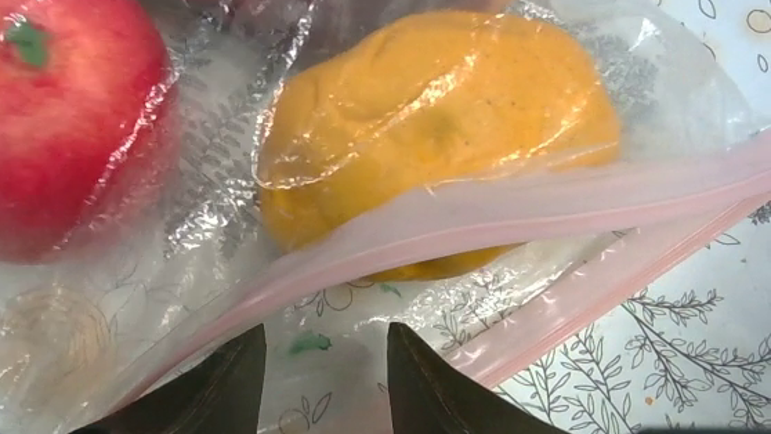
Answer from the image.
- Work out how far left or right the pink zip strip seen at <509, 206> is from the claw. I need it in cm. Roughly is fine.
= 4 right
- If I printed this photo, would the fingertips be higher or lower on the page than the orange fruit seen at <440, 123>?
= lower
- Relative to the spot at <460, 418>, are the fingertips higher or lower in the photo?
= higher
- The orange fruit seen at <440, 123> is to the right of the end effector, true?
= yes
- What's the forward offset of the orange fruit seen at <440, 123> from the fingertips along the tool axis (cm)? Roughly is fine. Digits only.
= 3
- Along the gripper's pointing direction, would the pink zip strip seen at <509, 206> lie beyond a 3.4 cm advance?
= no
